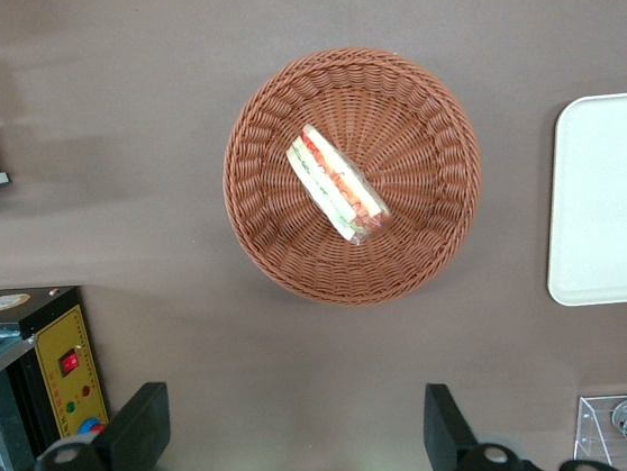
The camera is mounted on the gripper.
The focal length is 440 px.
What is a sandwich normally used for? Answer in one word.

Eating

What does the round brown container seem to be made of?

It seems to be made of woven wicker.

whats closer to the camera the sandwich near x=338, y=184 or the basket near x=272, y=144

The sandwich is nearer the lens.

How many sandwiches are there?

There is one sandwich.

